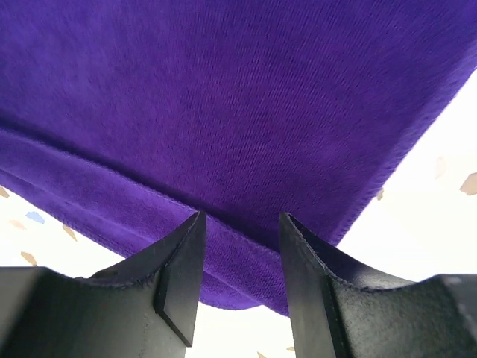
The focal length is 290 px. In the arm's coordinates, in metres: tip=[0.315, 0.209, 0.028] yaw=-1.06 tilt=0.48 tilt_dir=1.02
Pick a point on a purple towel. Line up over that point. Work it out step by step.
Purple towel: pixel (150, 112)
Going straight down, the gripper lands at: (247, 206)
Offset right in the image ≈ -0.051 m
Offset up in the image ≈ 0.049 m
Image right, in the arm's axes = (cos(yaw), sin(yaw)) = (cos(-1.06), sin(-1.06)) = (0.489, -0.872)
Image up, in the arm's axes = (-sin(yaw), cos(yaw)) = (0.872, 0.489)
Move = offset right × image right + offset up × image up = -0.051 × (0.489, -0.872) + 0.049 × (0.872, 0.489) = (0.018, 0.068) m
New position = tip + move = (0.315, 0.209) + (0.018, 0.068) = (0.333, 0.277) m
Distance to move = √(0.018² + 0.068²) = 0.070 m
Lined up before the move (within 0.02 m)? 0.070 ≥ 0.02, so no
